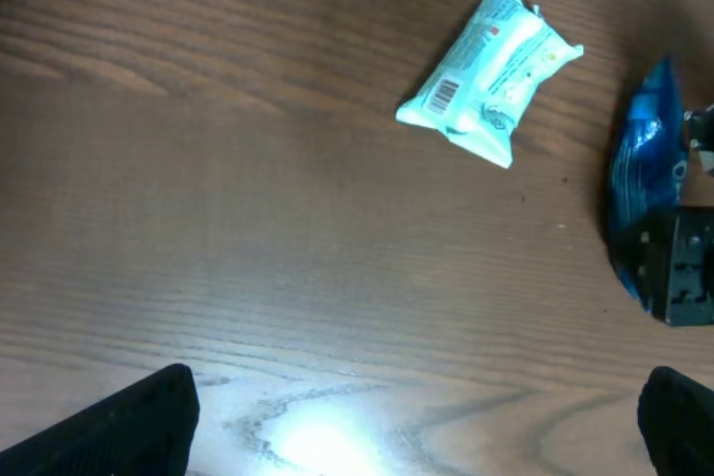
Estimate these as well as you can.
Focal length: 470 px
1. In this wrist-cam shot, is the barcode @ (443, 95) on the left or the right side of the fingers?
right
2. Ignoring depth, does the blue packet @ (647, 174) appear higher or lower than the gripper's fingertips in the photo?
higher
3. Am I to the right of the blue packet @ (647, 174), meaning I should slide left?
nope
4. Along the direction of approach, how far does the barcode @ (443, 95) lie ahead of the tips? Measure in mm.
246 mm
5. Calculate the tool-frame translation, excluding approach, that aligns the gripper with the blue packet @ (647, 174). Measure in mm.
168 mm right, 42 mm down
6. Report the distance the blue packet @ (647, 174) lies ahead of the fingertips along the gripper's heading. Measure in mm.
250 mm
